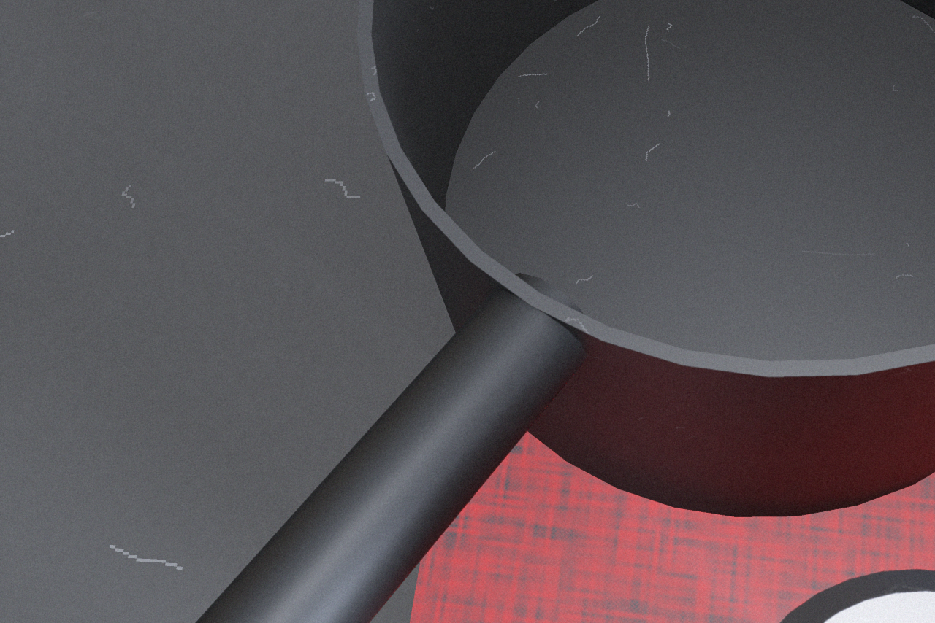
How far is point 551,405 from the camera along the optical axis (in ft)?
0.949

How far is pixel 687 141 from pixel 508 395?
147 millimetres

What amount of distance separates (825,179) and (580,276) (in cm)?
7.0

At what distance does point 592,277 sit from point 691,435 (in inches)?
3.32

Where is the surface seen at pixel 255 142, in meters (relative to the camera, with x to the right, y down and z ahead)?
(-0.061, -0.048, 0.377)

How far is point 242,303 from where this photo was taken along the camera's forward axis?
0.355 m

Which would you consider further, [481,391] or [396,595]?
[396,595]

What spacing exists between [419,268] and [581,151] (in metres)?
0.054

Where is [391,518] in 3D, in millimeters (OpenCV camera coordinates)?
(-13, 34, 218)

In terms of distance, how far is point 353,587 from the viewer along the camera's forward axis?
21.3cm

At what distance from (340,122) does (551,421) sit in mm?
123

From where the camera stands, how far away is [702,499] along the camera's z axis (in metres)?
0.305

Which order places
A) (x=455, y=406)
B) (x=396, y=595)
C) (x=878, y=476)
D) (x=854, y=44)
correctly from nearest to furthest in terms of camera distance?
(x=455, y=406), (x=878, y=476), (x=396, y=595), (x=854, y=44)

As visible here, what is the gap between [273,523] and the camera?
32.8 centimetres

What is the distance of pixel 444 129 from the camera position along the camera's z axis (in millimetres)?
347

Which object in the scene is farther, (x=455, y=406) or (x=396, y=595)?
(x=396, y=595)

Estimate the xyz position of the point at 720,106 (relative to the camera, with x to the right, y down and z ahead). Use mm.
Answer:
(69, -56, 358)

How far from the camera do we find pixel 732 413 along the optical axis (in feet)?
0.814

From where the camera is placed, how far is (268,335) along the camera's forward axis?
350 mm

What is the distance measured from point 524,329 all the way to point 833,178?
14.3cm

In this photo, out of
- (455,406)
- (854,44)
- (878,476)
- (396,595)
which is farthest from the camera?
(854,44)

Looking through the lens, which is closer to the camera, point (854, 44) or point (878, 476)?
point (878, 476)

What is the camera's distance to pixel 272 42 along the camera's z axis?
0.392 meters
